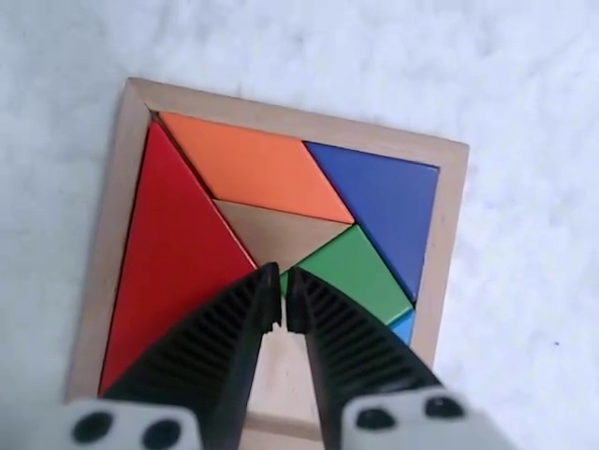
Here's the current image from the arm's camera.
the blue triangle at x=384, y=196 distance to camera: 145 millimetres
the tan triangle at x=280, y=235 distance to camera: 144 millimetres
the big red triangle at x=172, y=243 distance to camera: 144 millimetres
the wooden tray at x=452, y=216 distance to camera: 146 millimetres
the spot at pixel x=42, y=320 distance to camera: 151 millimetres
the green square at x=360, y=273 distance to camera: 144 millimetres
